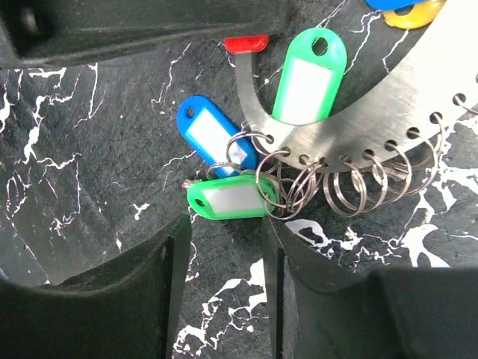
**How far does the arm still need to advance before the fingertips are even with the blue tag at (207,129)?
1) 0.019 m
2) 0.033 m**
2)

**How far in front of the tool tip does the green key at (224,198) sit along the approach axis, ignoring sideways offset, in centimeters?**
0.8 cm.

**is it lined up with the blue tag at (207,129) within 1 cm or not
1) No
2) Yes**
1)

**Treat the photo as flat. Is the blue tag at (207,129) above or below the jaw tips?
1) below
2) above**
2)

